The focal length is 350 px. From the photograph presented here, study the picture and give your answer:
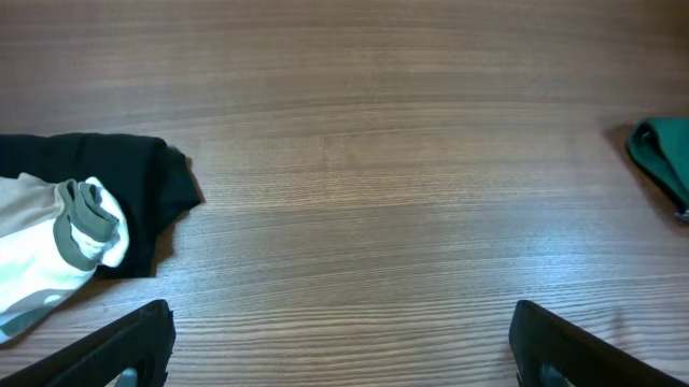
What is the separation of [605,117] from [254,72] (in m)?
0.542

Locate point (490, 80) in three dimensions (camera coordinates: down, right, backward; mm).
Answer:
(-177, 223, -537)

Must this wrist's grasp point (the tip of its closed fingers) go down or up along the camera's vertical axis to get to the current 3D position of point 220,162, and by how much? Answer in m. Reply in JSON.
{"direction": "up", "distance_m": 0.074}

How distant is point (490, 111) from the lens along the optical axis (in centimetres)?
52.0

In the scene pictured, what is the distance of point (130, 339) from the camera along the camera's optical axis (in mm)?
76

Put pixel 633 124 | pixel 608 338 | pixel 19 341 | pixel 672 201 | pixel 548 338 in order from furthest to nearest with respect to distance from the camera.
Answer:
pixel 633 124
pixel 672 201
pixel 608 338
pixel 19 341
pixel 548 338

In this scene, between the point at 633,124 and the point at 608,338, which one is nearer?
the point at 608,338

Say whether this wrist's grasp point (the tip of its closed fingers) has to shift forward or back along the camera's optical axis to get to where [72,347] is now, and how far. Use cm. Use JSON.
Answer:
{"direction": "back", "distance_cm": 2.8}

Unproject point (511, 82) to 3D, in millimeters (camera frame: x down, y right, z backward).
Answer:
(-175, 259, -541)

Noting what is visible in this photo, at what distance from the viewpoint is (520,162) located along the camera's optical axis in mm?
501

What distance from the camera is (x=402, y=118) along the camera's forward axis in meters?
0.499

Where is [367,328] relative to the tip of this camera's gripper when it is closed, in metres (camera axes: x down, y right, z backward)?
(0.125, 0.027, -0.317)

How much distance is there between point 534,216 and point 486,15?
1.122 feet

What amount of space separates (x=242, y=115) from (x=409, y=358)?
374mm

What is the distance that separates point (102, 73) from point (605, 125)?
0.738m

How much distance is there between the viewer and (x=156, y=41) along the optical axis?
489 mm

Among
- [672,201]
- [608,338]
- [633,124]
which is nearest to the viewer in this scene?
[608,338]

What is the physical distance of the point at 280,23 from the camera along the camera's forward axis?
52.2 centimetres

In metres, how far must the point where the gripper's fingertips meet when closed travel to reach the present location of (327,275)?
0.336

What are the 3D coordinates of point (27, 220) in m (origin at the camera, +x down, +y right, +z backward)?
(0.026, -0.310, -0.337)

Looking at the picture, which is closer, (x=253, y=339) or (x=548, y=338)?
(x=548, y=338)

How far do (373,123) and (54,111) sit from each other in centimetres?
41.5

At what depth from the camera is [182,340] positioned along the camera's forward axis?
0.385 meters

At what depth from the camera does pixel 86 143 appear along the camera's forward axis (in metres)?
0.388

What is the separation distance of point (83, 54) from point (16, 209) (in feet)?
0.818

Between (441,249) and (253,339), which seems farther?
(441,249)

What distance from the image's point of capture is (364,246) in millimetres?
440
